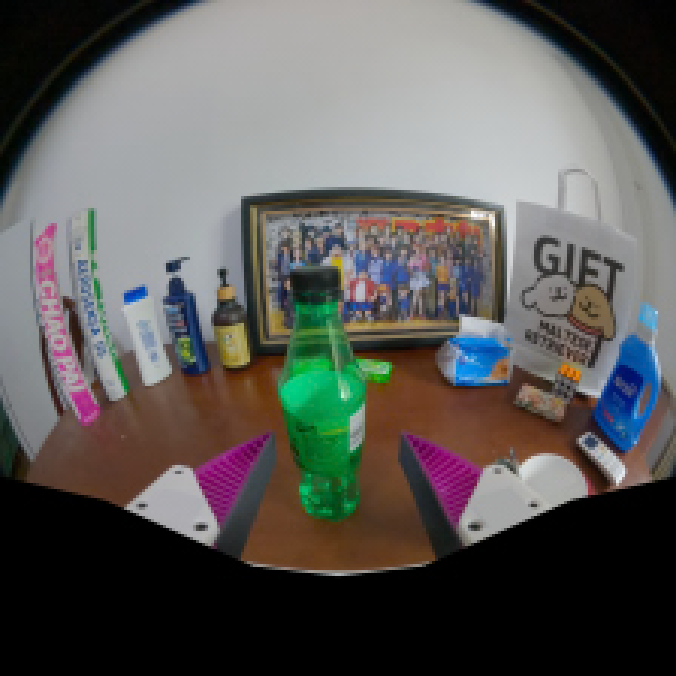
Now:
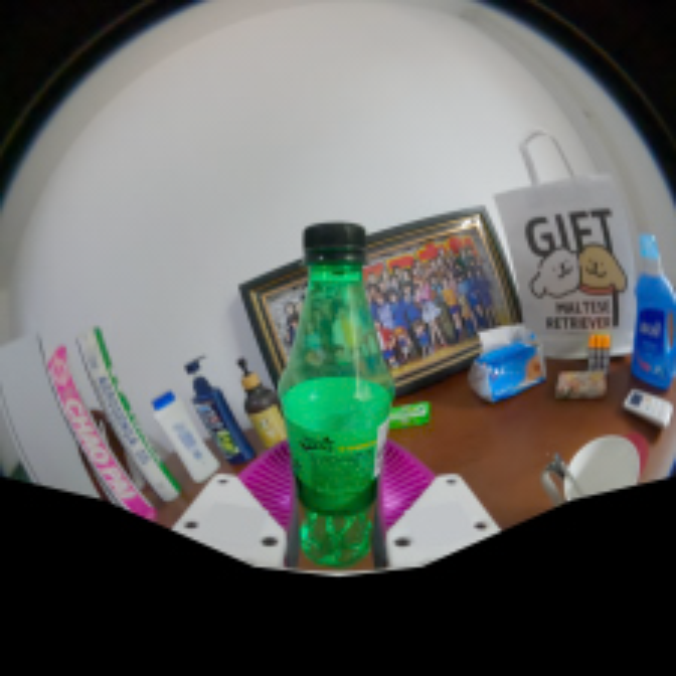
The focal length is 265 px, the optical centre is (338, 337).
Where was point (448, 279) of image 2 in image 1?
[445, 257]
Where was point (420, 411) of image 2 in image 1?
[382, 370]
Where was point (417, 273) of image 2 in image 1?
[419, 240]
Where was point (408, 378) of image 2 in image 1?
[379, 336]
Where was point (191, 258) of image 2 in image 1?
[204, 161]
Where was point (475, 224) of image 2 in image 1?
[488, 219]
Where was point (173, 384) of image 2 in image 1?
[149, 279]
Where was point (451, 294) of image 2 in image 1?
[443, 271]
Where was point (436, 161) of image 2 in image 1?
[474, 150]
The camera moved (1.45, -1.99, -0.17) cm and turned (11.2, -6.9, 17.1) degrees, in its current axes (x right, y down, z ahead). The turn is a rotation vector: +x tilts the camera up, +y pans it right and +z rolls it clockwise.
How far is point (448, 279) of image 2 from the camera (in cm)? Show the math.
Match in image 1: (445, 257)
Lens distortion: too large to triangulate
Depth by eye ~ 55.5 cm
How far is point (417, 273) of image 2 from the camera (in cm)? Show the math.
Match in image 1: (419, 240)
Lens distortion: too large to triangulate
Depth by eye ~ 55.7 cm
